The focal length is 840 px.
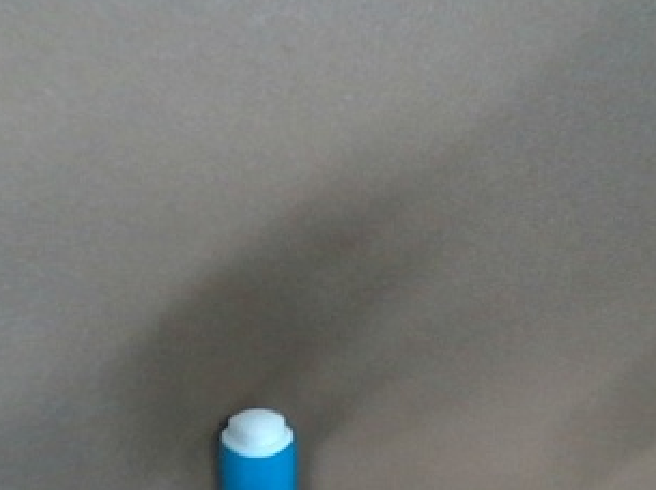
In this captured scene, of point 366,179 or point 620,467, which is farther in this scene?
point 620,467

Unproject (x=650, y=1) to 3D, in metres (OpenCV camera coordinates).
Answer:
(0.063, -0.047, 0.167)

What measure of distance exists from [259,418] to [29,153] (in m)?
0.071

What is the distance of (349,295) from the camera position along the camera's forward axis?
176mm

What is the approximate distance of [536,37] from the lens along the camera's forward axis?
0.167 m

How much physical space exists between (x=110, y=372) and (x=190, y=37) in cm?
7.0

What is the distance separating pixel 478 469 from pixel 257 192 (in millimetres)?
81

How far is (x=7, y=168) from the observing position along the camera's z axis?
163mm

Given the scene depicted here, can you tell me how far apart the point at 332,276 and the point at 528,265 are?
1.65 inches

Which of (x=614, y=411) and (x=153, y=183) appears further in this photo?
(x=614, y=411)

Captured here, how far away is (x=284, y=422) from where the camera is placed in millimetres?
181

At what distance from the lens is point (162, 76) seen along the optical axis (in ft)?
0.533

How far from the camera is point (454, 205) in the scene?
17.3 cm

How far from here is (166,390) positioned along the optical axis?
177mm

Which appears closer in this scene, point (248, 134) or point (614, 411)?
point (248, 134)

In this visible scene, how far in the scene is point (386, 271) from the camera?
6.89 inches

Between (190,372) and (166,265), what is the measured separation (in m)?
0.024

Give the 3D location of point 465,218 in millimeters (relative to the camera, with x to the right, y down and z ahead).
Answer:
(28, -5, 174)

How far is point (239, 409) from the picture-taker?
7.06 inches

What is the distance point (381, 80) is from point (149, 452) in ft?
0.305

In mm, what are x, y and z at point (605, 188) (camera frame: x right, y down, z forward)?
(58, -12, 175)
